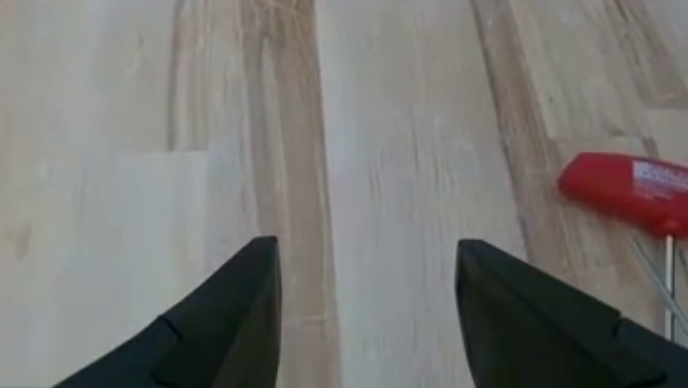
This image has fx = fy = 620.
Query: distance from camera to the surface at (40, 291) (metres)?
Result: 0.197
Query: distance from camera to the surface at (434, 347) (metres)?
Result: 0.202
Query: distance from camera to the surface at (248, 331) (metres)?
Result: 0.075
